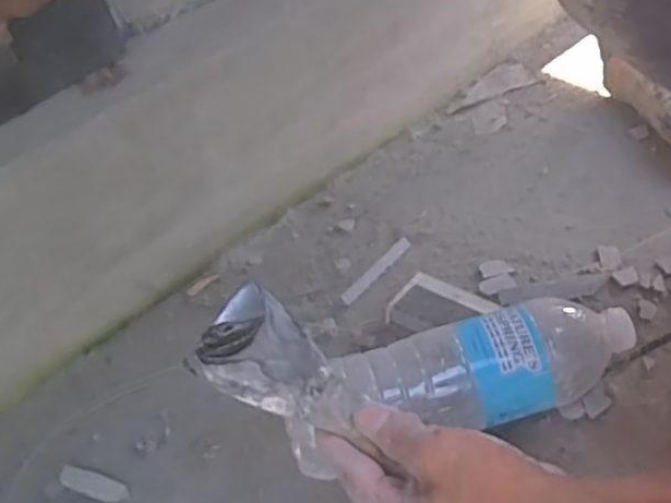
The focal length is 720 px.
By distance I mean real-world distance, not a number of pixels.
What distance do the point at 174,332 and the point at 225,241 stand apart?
0.10 meters

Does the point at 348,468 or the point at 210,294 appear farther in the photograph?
the point at 210,294

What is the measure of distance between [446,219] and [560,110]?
22.8cm

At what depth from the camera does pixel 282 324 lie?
17.13 inches

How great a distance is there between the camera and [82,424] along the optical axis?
58.7 centimetres

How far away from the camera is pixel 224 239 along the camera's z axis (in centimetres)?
70.7

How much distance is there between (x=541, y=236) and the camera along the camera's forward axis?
67.1 centimetres

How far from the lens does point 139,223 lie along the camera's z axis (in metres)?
0.62

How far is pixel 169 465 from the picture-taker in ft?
1.81

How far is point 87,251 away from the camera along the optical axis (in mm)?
598

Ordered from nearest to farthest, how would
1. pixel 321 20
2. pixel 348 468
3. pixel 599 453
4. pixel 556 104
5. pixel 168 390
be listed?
pixel 348 468 < pixel 599 453 < pixel 168 390 < pixel 321 20 < pixel 556 104

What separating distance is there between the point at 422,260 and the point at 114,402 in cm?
29.1

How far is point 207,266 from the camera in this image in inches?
27.52

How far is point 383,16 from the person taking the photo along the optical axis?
726 millimetres

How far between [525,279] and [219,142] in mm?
294

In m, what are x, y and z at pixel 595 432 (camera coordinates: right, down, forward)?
(0.188, 0.132, 0.508)

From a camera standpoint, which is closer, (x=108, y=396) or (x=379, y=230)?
(x=108, y=396)

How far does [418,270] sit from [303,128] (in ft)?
0.60

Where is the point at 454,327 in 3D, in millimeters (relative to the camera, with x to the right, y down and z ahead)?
(85, 54, 507)

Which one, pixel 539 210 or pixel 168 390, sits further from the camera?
pixel 539 210

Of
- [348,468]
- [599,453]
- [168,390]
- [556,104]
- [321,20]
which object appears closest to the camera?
[348,468]

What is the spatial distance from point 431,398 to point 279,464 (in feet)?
0.43

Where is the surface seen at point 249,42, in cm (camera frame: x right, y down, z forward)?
(-7.1, -17.5, 61.9)
